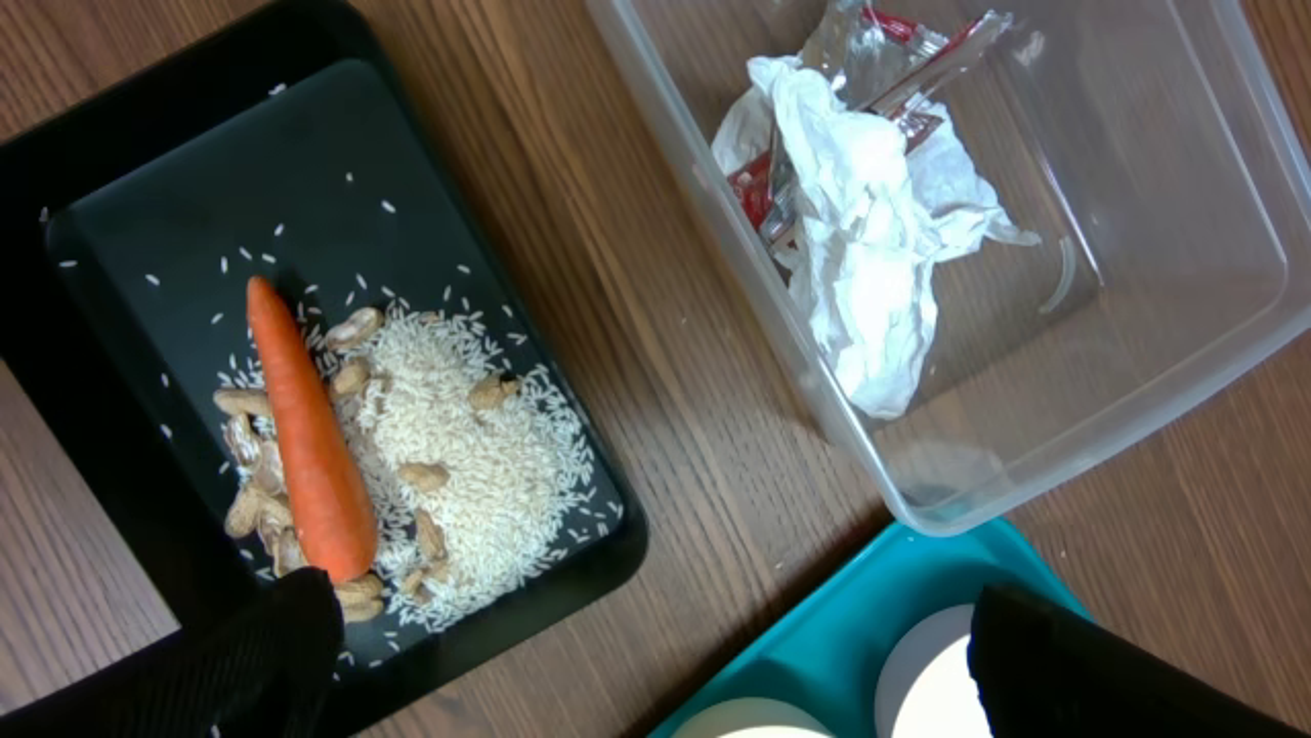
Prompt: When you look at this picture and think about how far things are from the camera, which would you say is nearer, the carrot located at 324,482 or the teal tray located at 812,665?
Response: carrot

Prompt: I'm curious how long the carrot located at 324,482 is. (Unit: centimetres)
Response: 14

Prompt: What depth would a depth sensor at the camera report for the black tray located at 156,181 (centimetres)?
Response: 29

